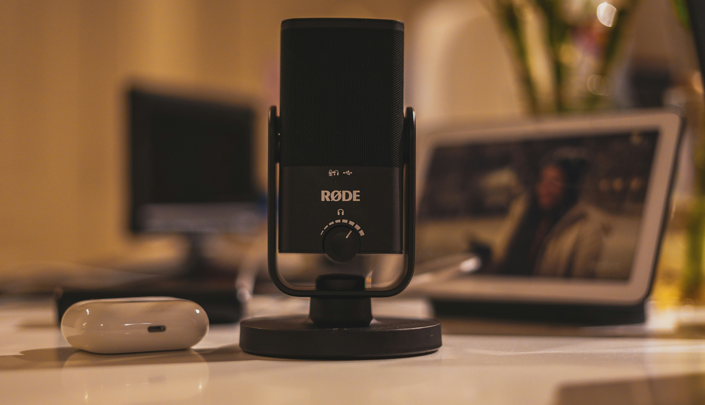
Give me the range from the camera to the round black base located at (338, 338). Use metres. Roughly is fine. 0.39 m.
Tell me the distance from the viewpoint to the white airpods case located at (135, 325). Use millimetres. 403 mm.
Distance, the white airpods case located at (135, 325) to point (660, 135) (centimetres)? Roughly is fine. 29 cm.
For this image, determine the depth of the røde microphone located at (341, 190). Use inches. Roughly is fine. 16 in.
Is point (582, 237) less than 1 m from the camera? Yes.
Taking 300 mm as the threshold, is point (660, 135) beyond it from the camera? Yes.
